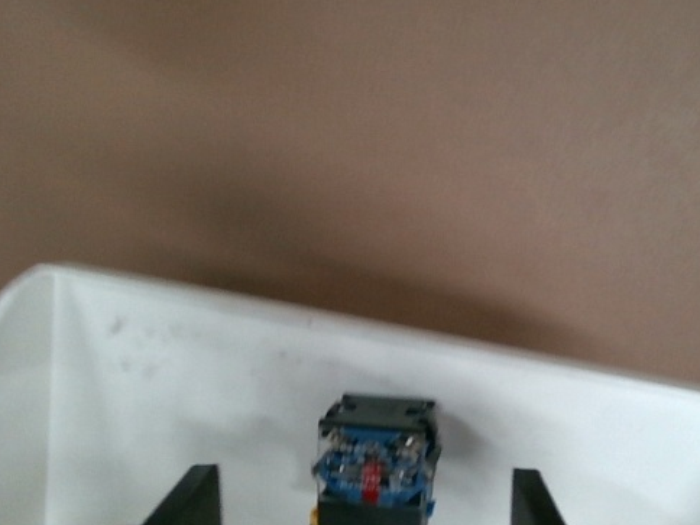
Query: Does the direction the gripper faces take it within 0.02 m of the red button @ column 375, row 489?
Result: Yes
